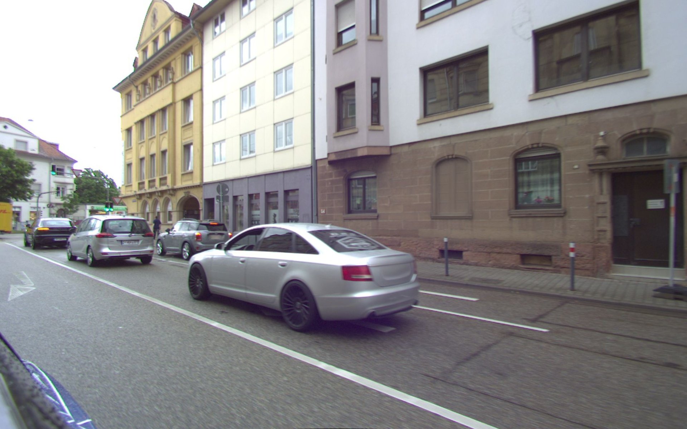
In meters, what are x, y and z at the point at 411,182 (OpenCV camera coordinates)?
(2.59, -1.05, 12.63)

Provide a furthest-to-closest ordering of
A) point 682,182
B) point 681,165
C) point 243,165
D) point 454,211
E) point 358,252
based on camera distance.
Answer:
point 243,165
point 454,211
point 681,165
point 682,182
point 358,252

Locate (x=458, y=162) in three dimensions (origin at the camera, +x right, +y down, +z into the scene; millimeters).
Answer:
(3928, -1614, 11694)

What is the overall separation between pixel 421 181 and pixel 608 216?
5.30 m

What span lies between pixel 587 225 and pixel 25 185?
57.9 meters

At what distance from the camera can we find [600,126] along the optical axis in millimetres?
8925

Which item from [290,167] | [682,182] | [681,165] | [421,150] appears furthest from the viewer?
[290,167]

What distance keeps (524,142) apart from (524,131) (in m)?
0.32

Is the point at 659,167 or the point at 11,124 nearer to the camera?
the point at 659,167

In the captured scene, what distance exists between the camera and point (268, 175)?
18111mm

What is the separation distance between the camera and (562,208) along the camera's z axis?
9491 millimetres

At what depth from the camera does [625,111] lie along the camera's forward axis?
8.62 m

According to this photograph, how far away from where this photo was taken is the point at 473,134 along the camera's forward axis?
11.1 metres

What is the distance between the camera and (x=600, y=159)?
8847mm

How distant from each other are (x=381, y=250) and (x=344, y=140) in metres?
9.60

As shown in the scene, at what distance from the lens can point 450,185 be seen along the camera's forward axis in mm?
12361

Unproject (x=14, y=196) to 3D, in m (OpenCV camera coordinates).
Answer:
(-41.90, -2.05, 46.17)

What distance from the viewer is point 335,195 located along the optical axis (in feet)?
49.6

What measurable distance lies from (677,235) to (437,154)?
649 cm

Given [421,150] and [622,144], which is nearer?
[622,144]

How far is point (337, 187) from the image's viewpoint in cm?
1504

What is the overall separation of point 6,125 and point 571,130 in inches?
2748

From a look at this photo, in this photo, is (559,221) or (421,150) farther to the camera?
(421,150)
